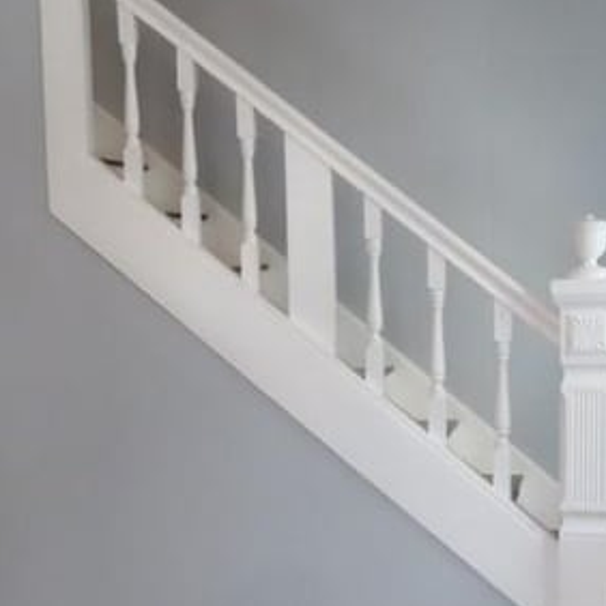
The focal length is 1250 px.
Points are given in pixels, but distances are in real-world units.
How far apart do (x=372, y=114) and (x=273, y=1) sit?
516 mm

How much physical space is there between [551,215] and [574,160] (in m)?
0.19

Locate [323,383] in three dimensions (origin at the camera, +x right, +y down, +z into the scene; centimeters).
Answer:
(5, 22, 347)

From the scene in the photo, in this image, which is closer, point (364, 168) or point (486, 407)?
point (364, 168)

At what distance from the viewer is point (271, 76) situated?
14.4 feet

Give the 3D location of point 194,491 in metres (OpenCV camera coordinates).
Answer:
(-0.31, 0.54, 3.57)

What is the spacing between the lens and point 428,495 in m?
3.42

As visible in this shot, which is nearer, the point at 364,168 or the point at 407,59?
the point at 364,168

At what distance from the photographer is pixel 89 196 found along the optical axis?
3.60 metres

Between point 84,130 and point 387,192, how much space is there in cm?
88

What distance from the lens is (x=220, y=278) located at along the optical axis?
3.53m

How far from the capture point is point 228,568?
3555mm

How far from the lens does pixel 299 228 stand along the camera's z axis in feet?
11.6

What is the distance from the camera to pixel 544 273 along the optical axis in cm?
428

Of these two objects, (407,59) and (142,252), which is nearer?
(142,252)

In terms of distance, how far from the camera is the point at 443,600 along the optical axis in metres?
3.43

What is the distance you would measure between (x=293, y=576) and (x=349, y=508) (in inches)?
10.2

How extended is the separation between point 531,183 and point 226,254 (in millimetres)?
1027

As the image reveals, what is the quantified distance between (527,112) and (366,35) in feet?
1.94

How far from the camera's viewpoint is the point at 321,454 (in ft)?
11.5

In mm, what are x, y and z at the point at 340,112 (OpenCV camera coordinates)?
(121, -638, 4369)
